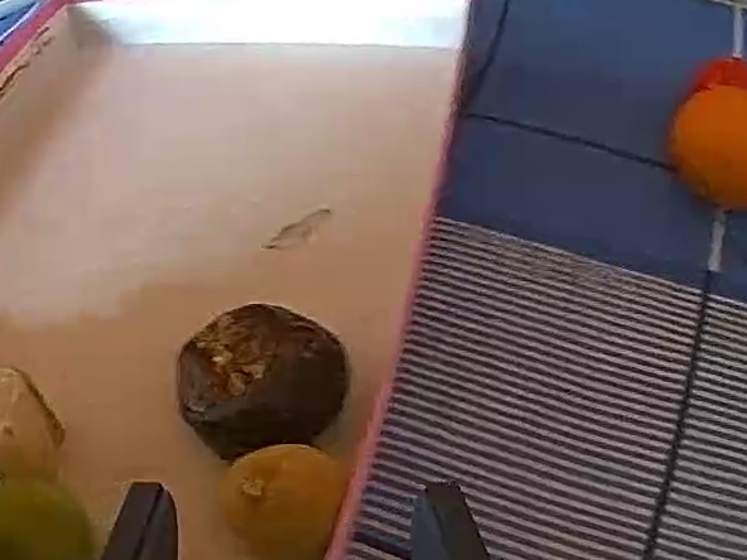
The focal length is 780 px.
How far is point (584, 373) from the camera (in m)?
0.188
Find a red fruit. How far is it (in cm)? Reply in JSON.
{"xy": [727, 75], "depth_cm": 21.9}
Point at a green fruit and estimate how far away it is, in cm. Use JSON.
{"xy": [20, 532], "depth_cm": 15.3}
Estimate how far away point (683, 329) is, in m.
0.191
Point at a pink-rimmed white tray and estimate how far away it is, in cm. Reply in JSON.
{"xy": [182, 122], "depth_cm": 27.9}
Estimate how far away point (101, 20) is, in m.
0.321
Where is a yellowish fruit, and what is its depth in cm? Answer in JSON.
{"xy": [283, 501], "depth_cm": 15.5}
